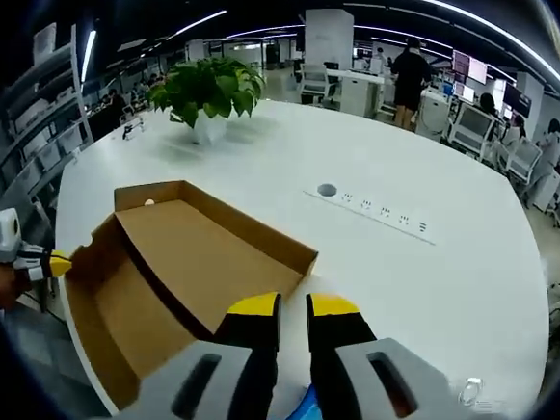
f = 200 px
From where the camera is, is pixel <454, 257> the more distant one compared to the green potted plant at <206, 92>?
no
From where the camera is, is pixel <126, 254> the more distant one compared to pixel <254, 39>?
no
From where the camera is, is pixel <200, 215> the more distant one compared to pixel <427, 73>?
no
From where the camera is, is pixel <335, 251> the more distant one compared to pixel <184, 58>?
no
Q: distance between the green potted plant at <206, 92> and pixel <184, 58>?
about 259.1 in
